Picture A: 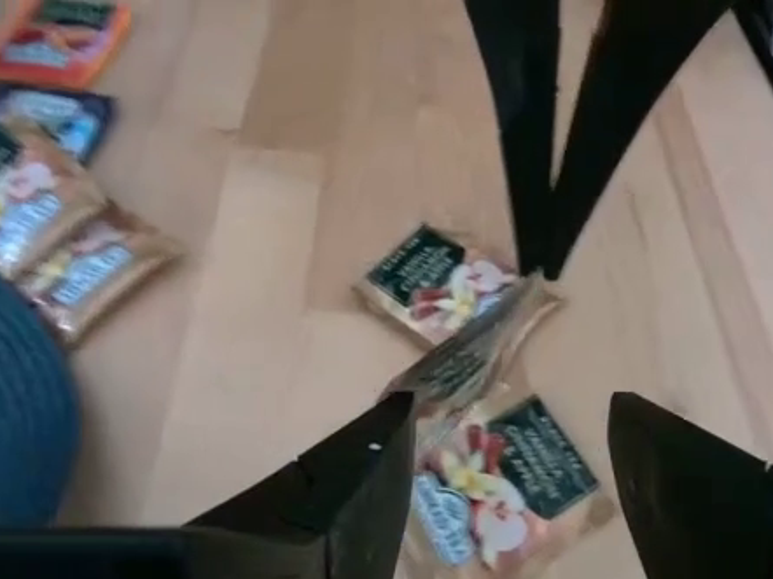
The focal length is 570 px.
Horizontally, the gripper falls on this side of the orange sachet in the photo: right
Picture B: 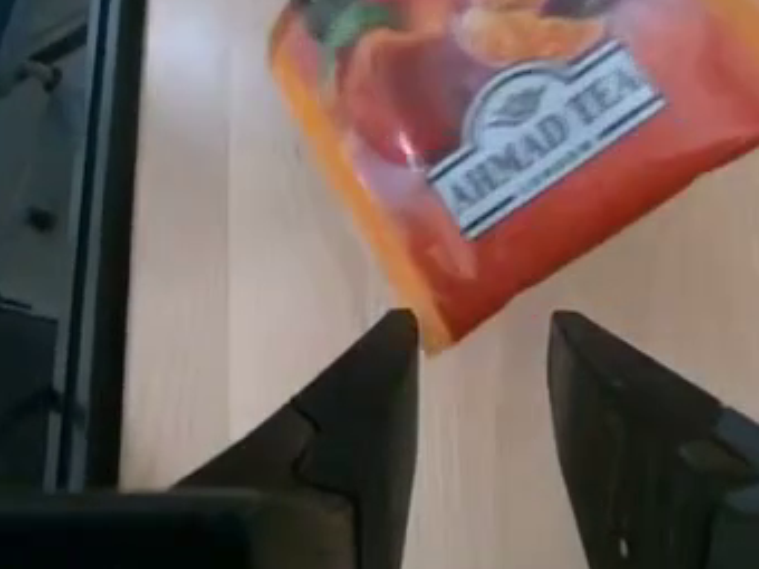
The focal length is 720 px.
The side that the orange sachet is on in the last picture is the right.
